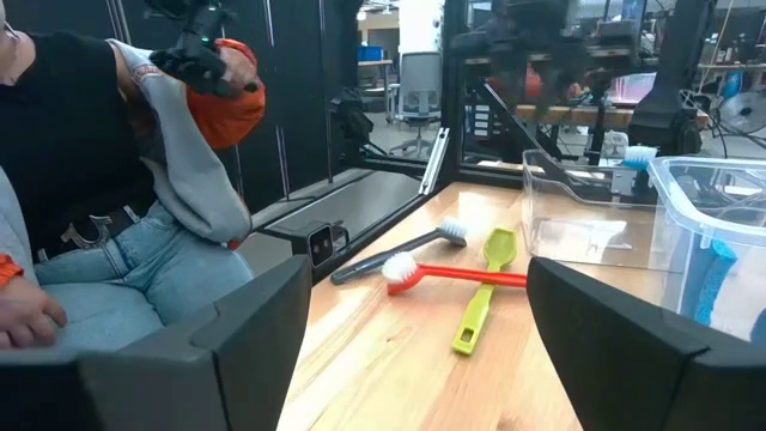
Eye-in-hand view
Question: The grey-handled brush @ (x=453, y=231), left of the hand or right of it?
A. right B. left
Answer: A

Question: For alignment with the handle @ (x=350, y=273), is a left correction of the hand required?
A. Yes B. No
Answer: A

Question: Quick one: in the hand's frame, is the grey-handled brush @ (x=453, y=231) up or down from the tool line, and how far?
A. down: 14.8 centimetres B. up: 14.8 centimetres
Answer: A

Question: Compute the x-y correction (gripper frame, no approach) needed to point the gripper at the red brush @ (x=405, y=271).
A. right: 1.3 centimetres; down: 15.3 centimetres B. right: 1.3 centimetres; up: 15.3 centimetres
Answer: A

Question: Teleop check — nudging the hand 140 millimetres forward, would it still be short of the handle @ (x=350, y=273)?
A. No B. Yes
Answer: B

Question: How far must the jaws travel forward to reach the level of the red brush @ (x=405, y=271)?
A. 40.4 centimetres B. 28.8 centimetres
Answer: B

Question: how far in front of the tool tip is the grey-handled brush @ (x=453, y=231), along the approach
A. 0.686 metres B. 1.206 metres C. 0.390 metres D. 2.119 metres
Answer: C

